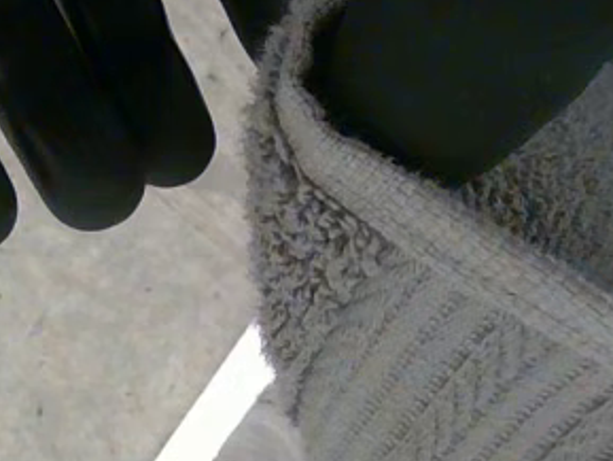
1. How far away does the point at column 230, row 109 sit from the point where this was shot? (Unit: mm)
717 mm
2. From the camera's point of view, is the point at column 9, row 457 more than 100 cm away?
no
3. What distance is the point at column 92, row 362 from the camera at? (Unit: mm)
657 mm
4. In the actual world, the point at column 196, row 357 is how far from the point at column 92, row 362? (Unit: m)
0.087 m
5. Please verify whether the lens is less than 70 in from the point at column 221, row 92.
yes
